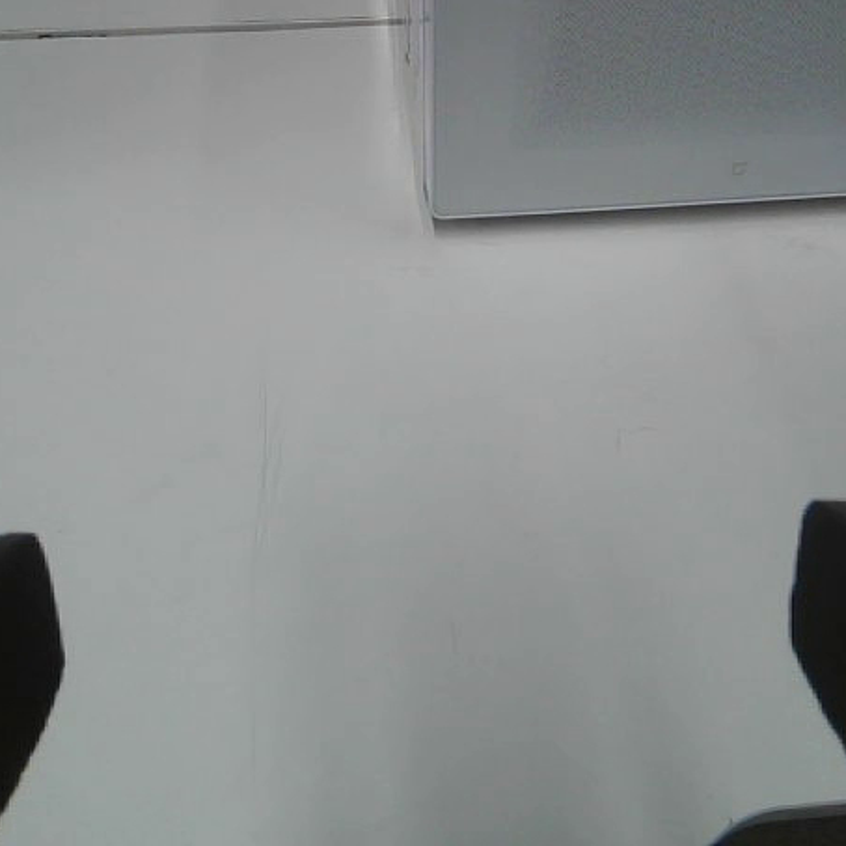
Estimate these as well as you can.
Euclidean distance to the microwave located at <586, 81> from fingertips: 38.9 centimetres
